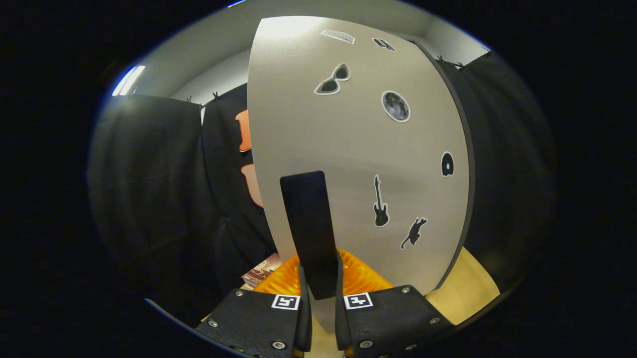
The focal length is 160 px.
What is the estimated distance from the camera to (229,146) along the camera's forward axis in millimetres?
610

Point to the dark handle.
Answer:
(311, 228)

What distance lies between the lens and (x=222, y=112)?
0.579 meters

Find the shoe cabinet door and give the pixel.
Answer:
(348,148)

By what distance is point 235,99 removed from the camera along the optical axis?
578mm

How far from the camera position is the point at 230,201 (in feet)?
2.108

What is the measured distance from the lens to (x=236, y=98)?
578 millimetres

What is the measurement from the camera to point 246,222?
661mm

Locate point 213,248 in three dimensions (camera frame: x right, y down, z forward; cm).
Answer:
(-51.0, 33.8, 57.7)

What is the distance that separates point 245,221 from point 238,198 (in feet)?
0.402

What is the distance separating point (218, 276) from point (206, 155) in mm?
663

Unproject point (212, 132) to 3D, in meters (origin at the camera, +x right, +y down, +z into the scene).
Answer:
(-0.503, -0.278, 0.583)

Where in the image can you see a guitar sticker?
(378,206)

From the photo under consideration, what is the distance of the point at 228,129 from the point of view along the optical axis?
594 mm

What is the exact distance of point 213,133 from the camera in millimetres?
585

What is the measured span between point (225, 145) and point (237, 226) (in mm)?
419
